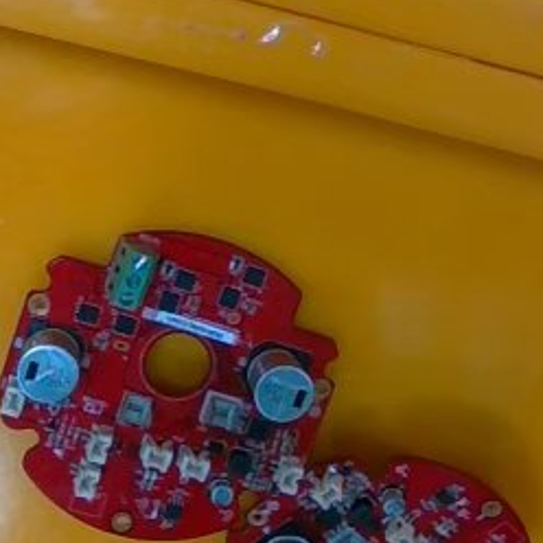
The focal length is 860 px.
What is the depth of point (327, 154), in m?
0.235
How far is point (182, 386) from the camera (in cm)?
25.0
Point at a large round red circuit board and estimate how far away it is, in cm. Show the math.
Position in the image: (112, 447)
Endpoints: (13, 335), (314, 435)
Size in pixels = sqrt((314 - 13)^2 + (435 - 335)^2) = 317 px
Physical size ≈ 9.1 cm
Distance = focal length * physical size / size in pixels = 860 * 9.1 / 317 = 24.7 cm
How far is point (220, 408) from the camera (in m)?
0.246
